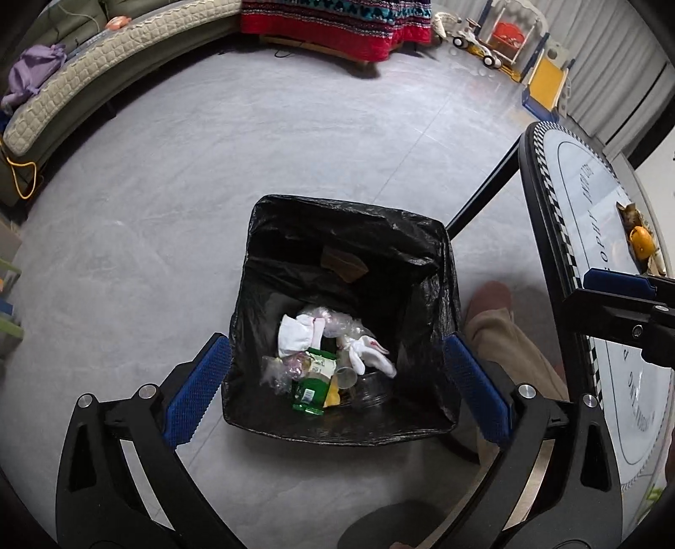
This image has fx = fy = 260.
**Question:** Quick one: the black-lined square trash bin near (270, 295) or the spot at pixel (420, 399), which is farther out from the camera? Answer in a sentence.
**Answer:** Depth comparison of the spot at pixel (420, 399) and the black-lined square trash bin near (270, 295): the farther is the black-lined square trash bin near (270, 295).

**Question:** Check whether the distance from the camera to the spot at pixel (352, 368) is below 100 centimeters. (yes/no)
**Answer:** yes

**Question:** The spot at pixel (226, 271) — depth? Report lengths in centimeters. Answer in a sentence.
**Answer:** The distance from the camera to the spot at pixel (226, 271) is 55.6 centimeters.

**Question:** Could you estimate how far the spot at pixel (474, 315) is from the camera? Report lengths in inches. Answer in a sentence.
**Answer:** The estimated depth of the spot at pixel (474, 315) from the camera is 22.2 inches.

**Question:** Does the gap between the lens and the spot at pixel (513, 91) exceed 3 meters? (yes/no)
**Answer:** no

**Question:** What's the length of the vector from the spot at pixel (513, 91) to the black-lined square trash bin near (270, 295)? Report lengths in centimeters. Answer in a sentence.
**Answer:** Going straight from the spot at pixel (513, 91) to the black-lined square trash bin near (270, 295) covers 261.8 centimeters.

